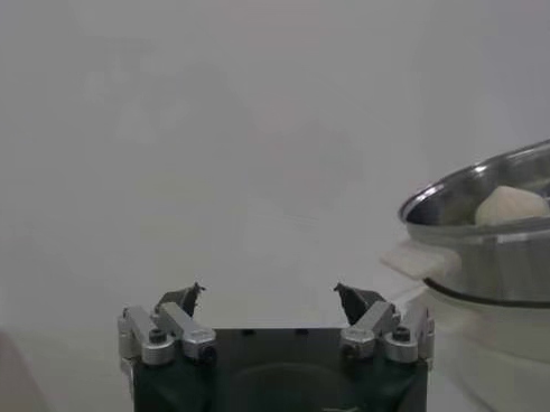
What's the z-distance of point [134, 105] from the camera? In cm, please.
That's 62 centimeters.
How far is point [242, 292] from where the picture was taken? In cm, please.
I'd estimate 69 centimeters.
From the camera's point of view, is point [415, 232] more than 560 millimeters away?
no
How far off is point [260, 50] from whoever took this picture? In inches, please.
That's 25 inches.
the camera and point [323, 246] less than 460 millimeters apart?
no
